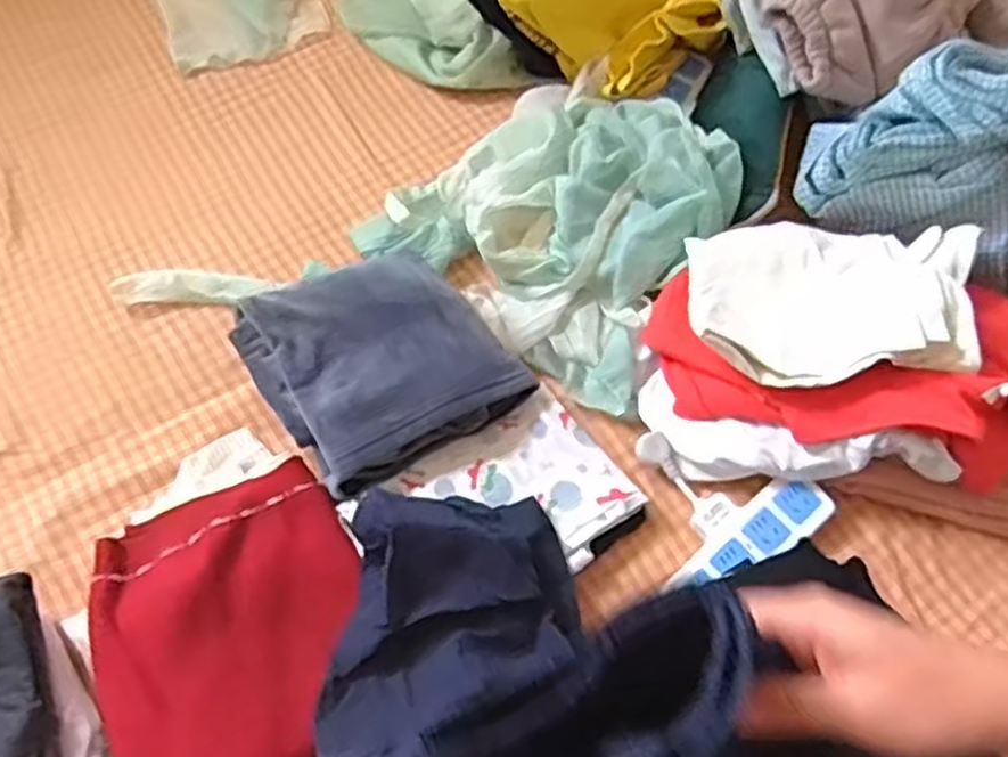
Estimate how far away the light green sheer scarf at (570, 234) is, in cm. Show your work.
Edges: (358, 226), (633, 415)
Actual span ≈ 35.9 cm
Span in the image = √((633 - 358)² + (415 - 226)²) = 334 px
Focal length ≈ 860 px
Distance = focal length · actual span / span in the image = 860 · 35.9 / 334 = 92.4 cm
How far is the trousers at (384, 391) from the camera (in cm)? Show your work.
Edges: (274, 413), (470, 303)
Actual span ≈ 21.5 cm
Span in the image = √((470 - 274)² + (413 - 303)²) = 225 px
Distance = focal length · actual span / span in the image = 860 · 21.5 / 225 = 82.2 cm
